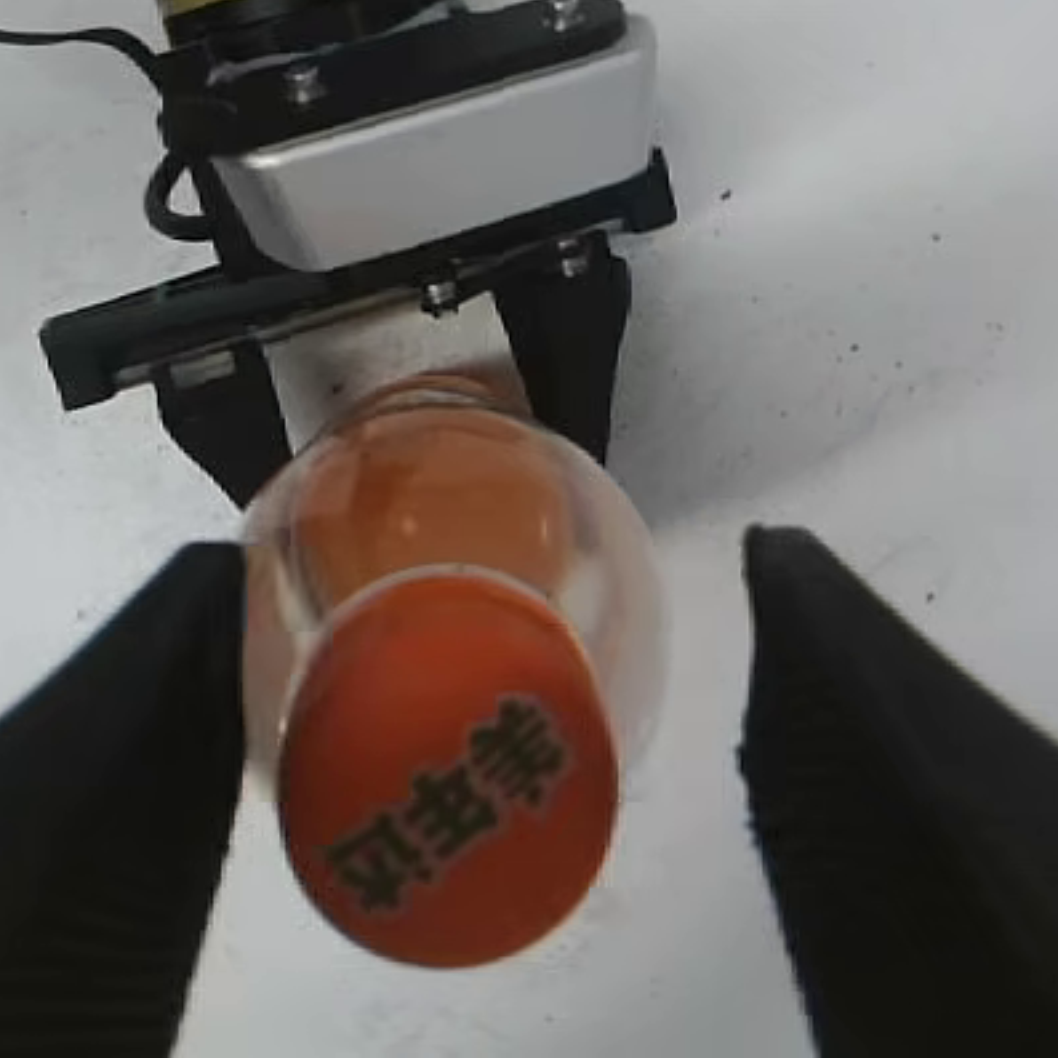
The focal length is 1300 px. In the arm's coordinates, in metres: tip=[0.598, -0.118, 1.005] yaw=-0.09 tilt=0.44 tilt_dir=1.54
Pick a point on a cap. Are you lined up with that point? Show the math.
Cap: at (446, 803)
Going straight down, the gripper lands at: (497, 643)
Offset right in the image ≈ -0.004 m
Offset up in the image ≈ -0.009 m
Image right, in the arm's axes = (cos(yaw), sin(yaw)) = (cos(-0.09), sin(-0.09)) = (0.996, -0.090)
Image up, in the arm's axes = (-sin(yaw), cos(yaw)) = (0.090, 0.996)
Move = offset right * image right + offset up * image up = -0.004 * (0.996, -0.090) + (-0.009) * (0.090, 0.996) = (-0.005, -0.009) m
Goal = tip + move = (0.598, -0.118) + (-0.005, -0.009) = (0.593, -0.127) m
Length of the move = sqrt((-0.005)^2 + (-0.009)^2) = 0.010 m
Lined up (within 0.02 m)? 0.010 < 0.02, so yes
